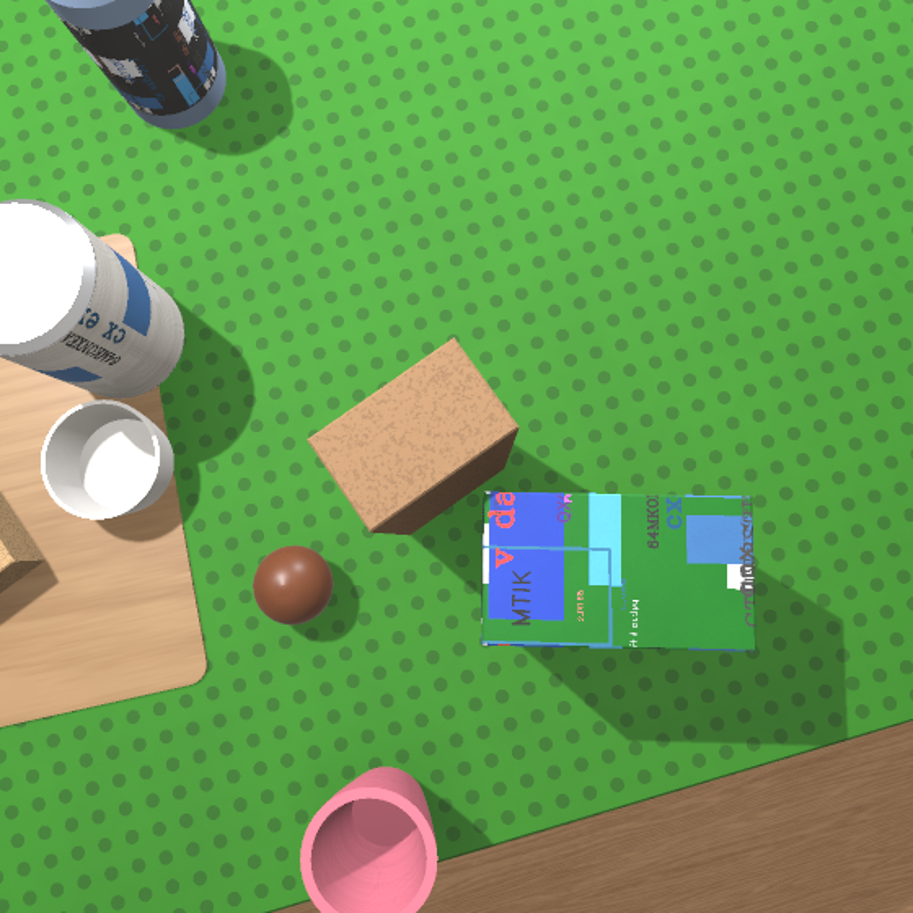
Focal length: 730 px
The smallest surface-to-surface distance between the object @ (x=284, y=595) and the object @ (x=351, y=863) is 8.4cm.
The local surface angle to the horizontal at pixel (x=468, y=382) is 0 deg.
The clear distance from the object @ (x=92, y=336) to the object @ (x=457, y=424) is 13.2cm.
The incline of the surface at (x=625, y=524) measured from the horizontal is 0 deg.
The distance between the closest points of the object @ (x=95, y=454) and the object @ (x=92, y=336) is 0.6cm.
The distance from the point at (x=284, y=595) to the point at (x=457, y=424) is 16.5cm.
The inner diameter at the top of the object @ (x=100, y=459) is 6.1cm.
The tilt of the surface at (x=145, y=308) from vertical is 0 deg.
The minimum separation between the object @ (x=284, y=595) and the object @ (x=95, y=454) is 7.2cm.
